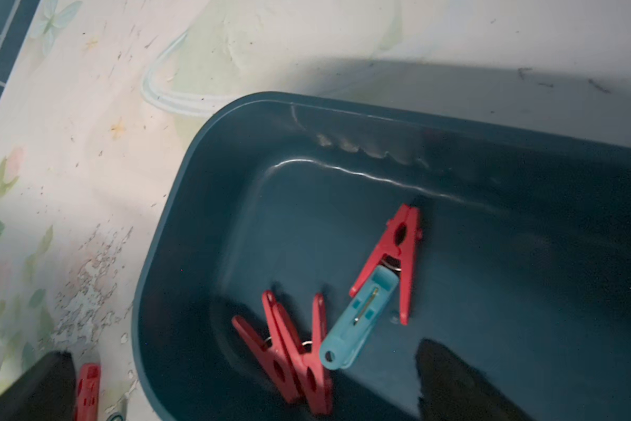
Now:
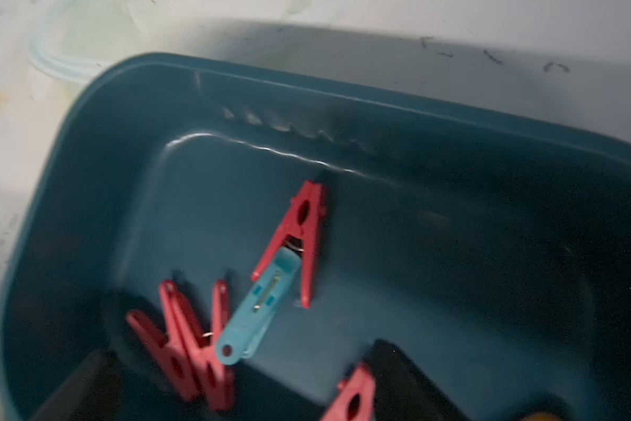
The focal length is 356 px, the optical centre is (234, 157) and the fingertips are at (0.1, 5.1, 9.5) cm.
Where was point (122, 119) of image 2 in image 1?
[229, 148]
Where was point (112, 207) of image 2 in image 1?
[219, 223]
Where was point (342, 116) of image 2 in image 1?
[437, 146]
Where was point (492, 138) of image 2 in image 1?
[599, 168]
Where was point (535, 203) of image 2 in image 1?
out of view
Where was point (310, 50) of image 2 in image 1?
[403, 83]
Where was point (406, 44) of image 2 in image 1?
[503, 75]
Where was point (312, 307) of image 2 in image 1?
[410, 324]
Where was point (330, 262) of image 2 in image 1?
[428, 282]
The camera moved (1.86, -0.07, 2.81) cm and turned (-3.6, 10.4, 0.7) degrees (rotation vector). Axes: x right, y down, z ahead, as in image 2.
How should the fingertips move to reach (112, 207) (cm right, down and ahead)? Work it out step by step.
Same point in image 1: (219, 223)
Lens distortion: small
Without the rotation = (219, 223) rotated by (3.6, -10.4, -0.7) degrees = (154, 202)
Shift in x = 154 - 112 = 42 px
Pixels from centre = 154 - 234 = -80 px
Depth = (focal length * move right - pixels from centre * move ahead) / shift = (356 * 1.86 - (-80) * 2.81) / 42 = (662.16 - (-224.8)) / 42 = 886.96 / 42 = 21.1 cm
Right of the camera ~ -7.2 cm
Down from the camera ~ 2.8 cm
Offset = (right, down, depth) - fingertips = (-7.2, 2.8, 21.1) - (0.1, 5.1, 9.5) = (-7.3, -2.3, 11.6) cm
Between the fingers? no
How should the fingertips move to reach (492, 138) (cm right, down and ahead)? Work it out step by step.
Same point in image 1: (599, 168)
Lens distortion: small
Without the rotation = (599, 168) rotated by (3.6, -10.4, -0.7) degrees = (486, 142)
Shift in x = 486 - 492 = -6 px, too small to triangulate
Estimated depth ~ 11.3 cm
Right of the camera = (x - centre x) * depth / focal length = (492 - 234) * 11.3 / 356 = 8.2 cm
Down from the camera = (y - centre y) * depth / focal length = (138 - 157) * 11.3 / 356 = -0.6 cm
Offset = (right, down, depth) - fingertips = (8.2, -0.6, 11.3) - (0.1, 5.1, 9.5) = (8.1, -5.7, 1.8) cm
Between the fingers? no
